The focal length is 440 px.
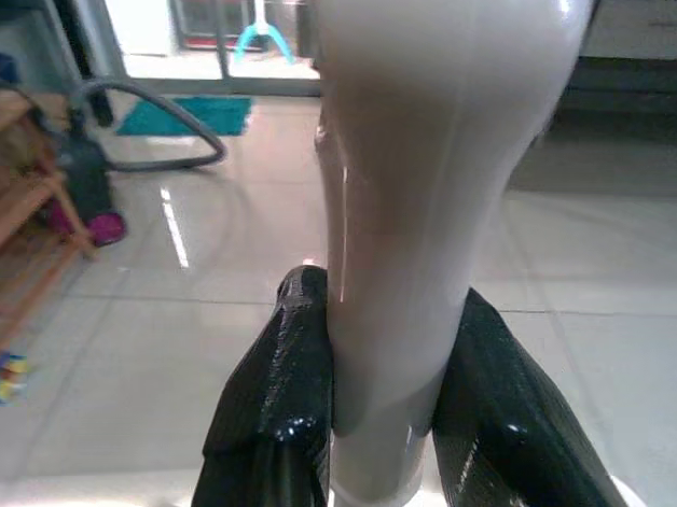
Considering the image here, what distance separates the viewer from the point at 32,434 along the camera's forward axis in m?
0.83

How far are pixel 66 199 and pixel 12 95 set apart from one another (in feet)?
0.78

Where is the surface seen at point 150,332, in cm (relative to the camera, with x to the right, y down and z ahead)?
(-41.5, 17.4, 97.4)

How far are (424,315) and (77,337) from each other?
42.94 inches

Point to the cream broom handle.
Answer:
(424, 208)

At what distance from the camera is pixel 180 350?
0.94 meters

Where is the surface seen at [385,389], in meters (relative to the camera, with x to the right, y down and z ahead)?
(0.007, 0.021, 0.067)

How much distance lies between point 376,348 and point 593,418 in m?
0.98

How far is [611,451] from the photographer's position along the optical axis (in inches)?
31.89

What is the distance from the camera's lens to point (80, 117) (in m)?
1.06

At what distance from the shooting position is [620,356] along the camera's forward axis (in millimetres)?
940

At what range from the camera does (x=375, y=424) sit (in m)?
0.07

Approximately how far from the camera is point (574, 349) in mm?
953

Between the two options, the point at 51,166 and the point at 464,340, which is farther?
the point at 51,166

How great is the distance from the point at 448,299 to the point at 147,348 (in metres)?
1.00

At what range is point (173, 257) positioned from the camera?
1.15 meters

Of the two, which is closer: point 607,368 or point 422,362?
point 422,362
